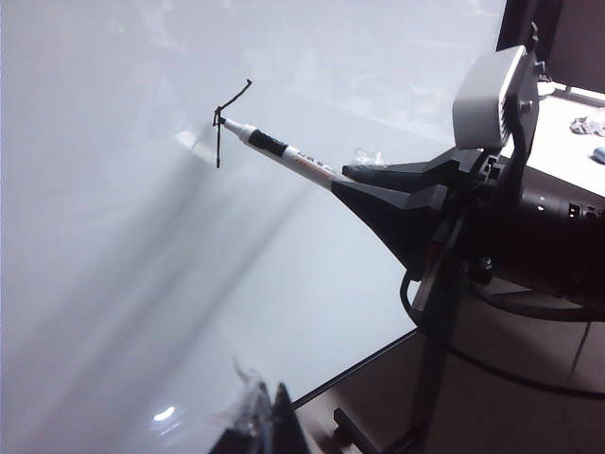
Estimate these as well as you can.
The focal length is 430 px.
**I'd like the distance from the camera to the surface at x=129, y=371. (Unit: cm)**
Around 39.7 cm.

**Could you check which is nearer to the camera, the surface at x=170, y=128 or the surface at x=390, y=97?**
The surface at x=170, y=128.

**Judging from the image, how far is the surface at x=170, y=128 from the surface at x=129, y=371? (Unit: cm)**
Around 22.9 cm.

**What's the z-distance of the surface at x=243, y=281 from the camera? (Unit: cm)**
Around 43.0 cm.

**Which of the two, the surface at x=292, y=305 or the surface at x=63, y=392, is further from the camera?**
The surface at x=292, y=305.

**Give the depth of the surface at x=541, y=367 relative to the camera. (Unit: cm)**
Around 152.2 cm.

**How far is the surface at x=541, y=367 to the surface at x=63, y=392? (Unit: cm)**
Around 158.3 cm.

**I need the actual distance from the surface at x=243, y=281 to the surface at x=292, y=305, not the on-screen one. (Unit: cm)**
Around 8.4 cm.

